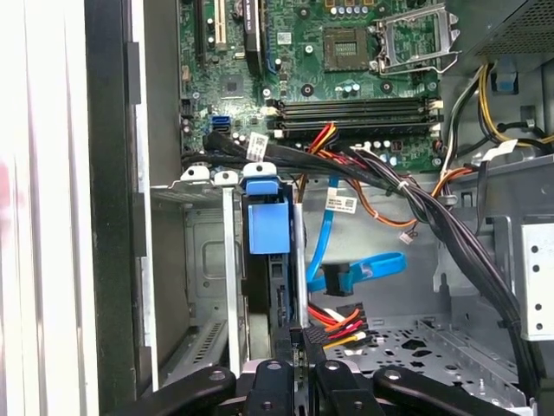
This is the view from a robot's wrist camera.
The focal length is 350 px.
Which of these two is further from the camera: pixel [252, 342], pixel [23, 217]?
A: pixel [252, 342] B: pixel [23, 217]
B
If you stretched a string from pixel [53, 289] straight to pixel [252, 342], how long would it be?
A: 26 cm B: 53 cm
A
What's the range from the camera to pixel [330, 74]?
A: 11 cm B: 19 cm C: 7 cm D: 32 cm
D
Depth of pixel [468, 224] from the viewer?
A: 10 cm B: 17 cm C: 26 cm
C
How far is pixel [49, 381] from me, looking through this camera?
A: 34 cm B: 49 cm
A
